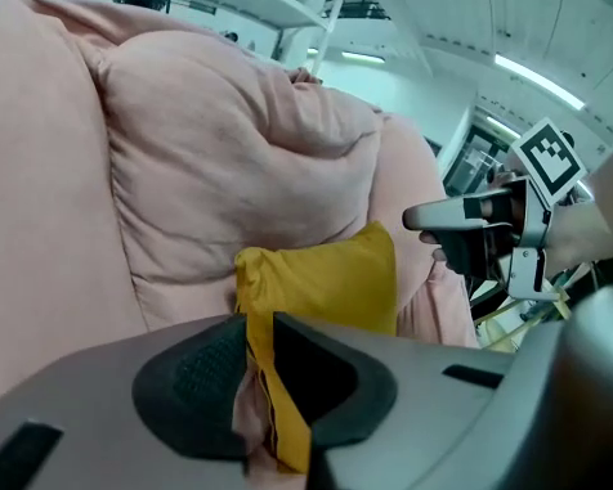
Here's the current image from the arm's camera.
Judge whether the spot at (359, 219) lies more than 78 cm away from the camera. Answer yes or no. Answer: No.
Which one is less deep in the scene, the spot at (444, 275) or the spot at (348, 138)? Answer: The spot at (348, 138).
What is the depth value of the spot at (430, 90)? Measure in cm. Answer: Around 330.6 cm.
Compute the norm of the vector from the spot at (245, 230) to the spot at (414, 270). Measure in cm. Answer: Around 32.4 cm.
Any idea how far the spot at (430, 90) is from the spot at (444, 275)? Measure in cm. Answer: Around 517.4 cm.
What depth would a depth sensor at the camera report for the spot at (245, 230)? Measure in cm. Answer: Around 15.9 cm.
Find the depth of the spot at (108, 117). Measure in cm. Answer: Around 6.4 cm.
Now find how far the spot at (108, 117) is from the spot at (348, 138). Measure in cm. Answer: Around 22.9 cm.
